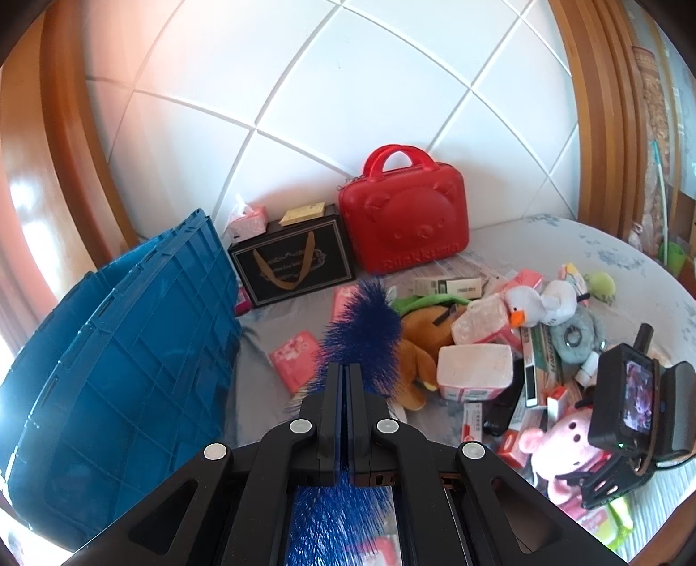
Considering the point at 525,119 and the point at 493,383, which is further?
the point at 525,119

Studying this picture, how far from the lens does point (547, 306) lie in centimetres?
28.3

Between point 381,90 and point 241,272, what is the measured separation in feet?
1.960

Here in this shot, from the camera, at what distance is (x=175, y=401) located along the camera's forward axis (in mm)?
245

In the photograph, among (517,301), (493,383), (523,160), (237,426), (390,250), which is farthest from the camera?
(523,160)

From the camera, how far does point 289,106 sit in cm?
58.0

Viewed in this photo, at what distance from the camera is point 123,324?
0.207 metres

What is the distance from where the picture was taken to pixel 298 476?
64 mm

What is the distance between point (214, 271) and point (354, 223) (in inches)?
12.47

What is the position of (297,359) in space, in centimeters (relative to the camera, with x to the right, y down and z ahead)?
(-8.6, 13.0, 44.9)

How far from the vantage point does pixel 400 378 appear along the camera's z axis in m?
0.318

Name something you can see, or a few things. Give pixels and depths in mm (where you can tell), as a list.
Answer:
- blue storage crate [125, 351]: 198 mm
- blue feather duster [365, 324]

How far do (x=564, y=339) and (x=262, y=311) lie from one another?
65.0 cm

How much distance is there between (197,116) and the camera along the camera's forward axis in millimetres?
543

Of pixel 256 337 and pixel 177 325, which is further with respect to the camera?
pixel 256 337

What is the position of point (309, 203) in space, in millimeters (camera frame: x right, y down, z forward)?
(-104, -214, 719)

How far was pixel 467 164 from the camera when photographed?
0.709 metres

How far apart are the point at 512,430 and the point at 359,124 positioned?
71.7 centimetres
